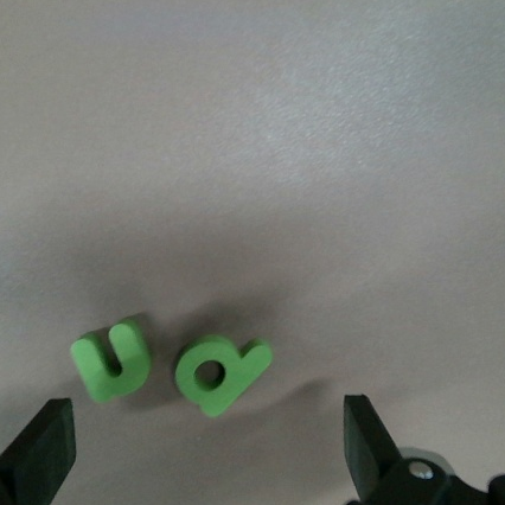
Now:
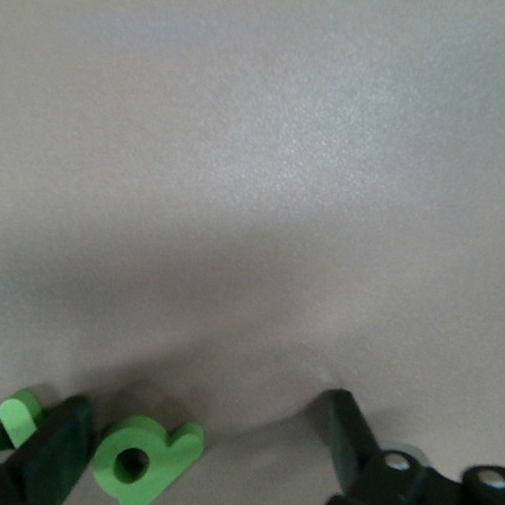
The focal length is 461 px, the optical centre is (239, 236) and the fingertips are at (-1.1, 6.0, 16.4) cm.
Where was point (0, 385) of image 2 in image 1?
[102, 318]
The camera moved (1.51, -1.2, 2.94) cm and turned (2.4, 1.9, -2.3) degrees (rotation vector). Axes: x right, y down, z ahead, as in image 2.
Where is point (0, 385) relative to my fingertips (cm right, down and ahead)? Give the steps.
Match in image 1: (102, 318)
Lens distortion: small
Without the rotation = (102, 318) rotated by (-2.4, -1.9, 2.3) degrees = (80, 333)
Parallax in x = 80 - 0 = 80 px
Pixels from centre = 80 - 239 = -159 px
Depth = (focal length · move right - pixels from centre · move ahead) / parallax = (461 · 1.51 - (-159) · 2.94) / 80 = (696.11 - (-467.46)) / 80 = 1163.57 / 80 = 14.5 cm
Right of the camera = (x - centre x) · depth / focal length = (0 - 239) · 14.5 / 461 = -7.5 cm
Down from the camera = (y - centre y) · depth / focal length = (385 - 236) · 14.5 / 461 = 4.7 cm
From the fingertips = (right, down, depth) - fingertips = (-7.5, 4.7, 14.5) - (-1.1, 6.0, 16.4) = (-6.4, -1.3, -1.9) cm
If I closed now, would that point be between the fingertips? no
